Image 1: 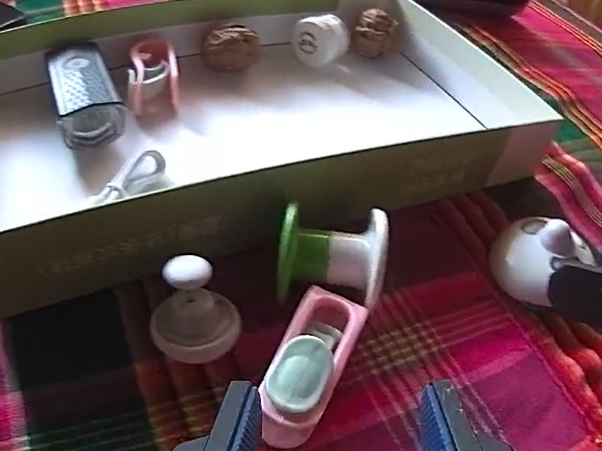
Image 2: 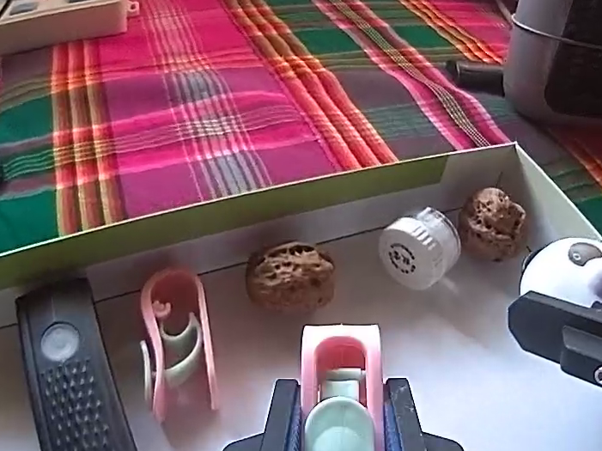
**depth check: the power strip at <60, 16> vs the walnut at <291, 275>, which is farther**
power strip

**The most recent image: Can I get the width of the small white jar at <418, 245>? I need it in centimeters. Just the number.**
3.0

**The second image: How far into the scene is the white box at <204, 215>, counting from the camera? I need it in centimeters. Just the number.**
17.0

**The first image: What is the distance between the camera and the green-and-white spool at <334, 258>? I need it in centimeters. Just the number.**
15.8

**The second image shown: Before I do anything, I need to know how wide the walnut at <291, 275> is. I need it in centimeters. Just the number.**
2.9

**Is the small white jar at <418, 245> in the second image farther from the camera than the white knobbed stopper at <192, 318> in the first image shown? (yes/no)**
Yes

